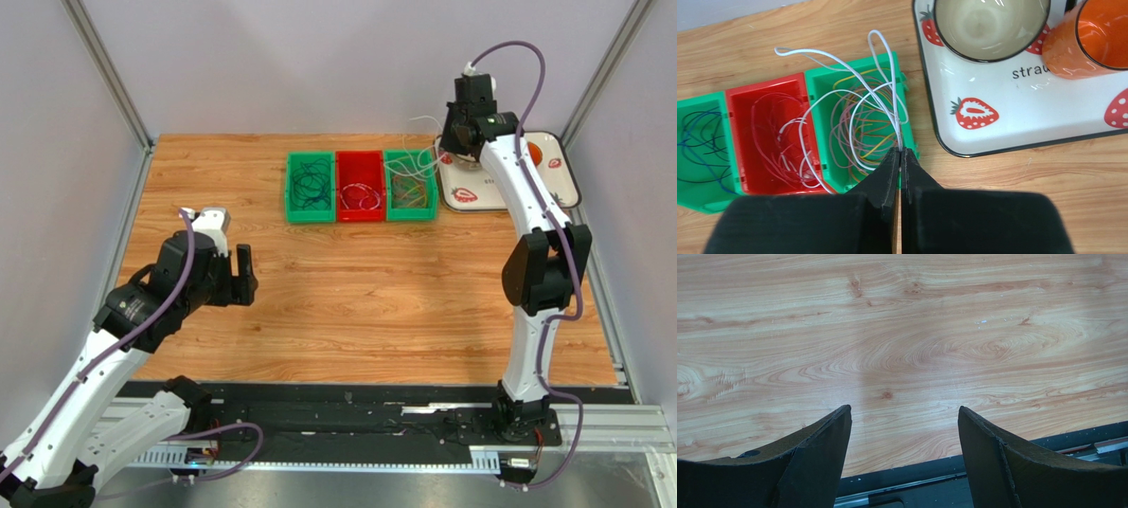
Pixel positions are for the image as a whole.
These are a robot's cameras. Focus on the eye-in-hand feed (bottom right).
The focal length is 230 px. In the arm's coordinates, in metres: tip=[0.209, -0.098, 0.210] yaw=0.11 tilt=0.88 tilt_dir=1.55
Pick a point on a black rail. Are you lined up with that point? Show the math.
Black rail: at (941, 476)
Spot straight below the gripper: (885, 393)
Offset right in the picture ≈ 0.095 m
Offset up in the picture ≈ -0.139 m
Picture right, in the arm's axes = (cos(yaw), sin(yaw)) = (cos(0.11), sin(0.11)) = (0.994, 0.110)
Picture up, in the arm's axes = (-sin(yaw), cos(yaw)) = (-0.110, 0.994)
Move = offset right × picture right + offset up × picture up = 0.095 × (0.994, 0.110) + (-0.139) × (-0.110, 0.994) = (0.110, -0.128) m
New position = tip + move = (0.209, -0.098) + (0.110, -0.128) = (0.319, -0.226) m
Distance to move = √(0.110² + (-0.128)²) = 0.169 m
Lined up (within 0.02 m)? 0.169 ≥ 0.02, so no
